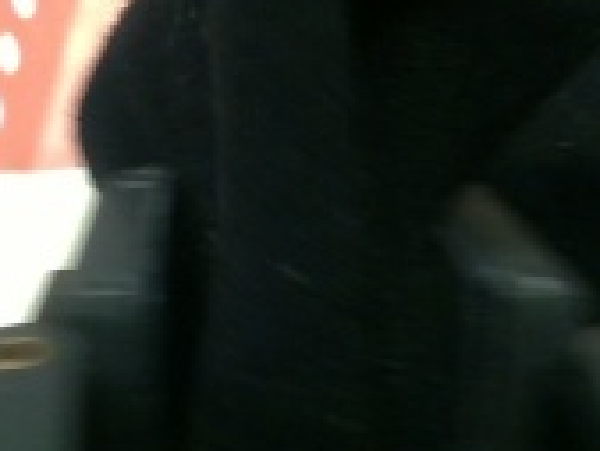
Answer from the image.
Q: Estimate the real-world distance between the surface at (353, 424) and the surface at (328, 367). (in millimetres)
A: approx. 5 mm
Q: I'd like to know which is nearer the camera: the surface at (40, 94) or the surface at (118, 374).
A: the surface at (118, 374)
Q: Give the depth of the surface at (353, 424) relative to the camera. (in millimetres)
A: approx. 71 mm
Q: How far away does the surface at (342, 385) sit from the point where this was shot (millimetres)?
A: approx. 72 mm
